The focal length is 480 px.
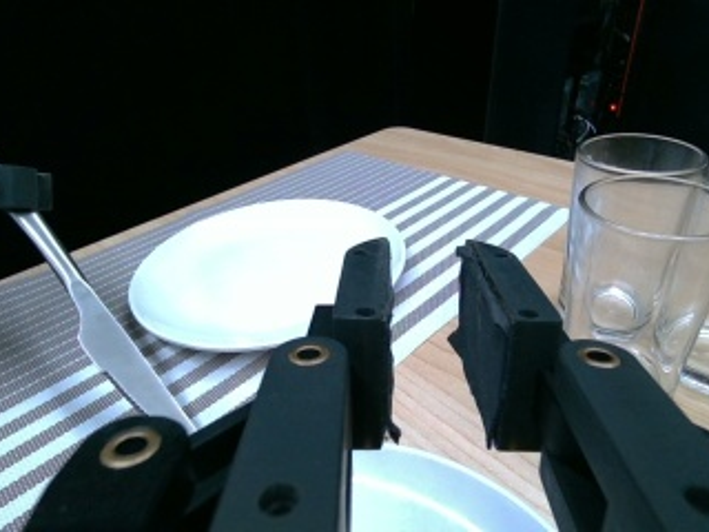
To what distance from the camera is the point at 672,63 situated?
1.537 meters

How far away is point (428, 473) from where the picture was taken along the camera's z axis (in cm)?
19.7

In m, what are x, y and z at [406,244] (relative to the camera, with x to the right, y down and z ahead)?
(0.044, -0.018, 0.399)

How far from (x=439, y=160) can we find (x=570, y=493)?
0.518 meters

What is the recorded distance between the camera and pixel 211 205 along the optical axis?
511 mm

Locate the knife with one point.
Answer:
(107, 333)

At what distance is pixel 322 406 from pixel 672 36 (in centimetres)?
197.3

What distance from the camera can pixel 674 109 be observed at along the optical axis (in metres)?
1.549

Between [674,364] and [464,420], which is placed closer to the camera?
[674,364]

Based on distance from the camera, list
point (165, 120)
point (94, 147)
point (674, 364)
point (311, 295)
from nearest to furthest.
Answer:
point (674, 364)
point (311, 295)
point (94, 147)
point (165, 120)

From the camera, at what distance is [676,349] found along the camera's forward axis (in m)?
0.201

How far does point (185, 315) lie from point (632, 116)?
1.937 metres

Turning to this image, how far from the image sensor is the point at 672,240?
17.0 centimetres

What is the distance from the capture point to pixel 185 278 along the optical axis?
0.377 m

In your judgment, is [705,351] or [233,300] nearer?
[705,351]

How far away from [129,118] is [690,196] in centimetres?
116.9

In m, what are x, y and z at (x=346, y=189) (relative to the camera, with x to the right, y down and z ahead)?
(-0.007, -0.081, 0.510)

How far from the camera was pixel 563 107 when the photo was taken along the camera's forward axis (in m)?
1.558
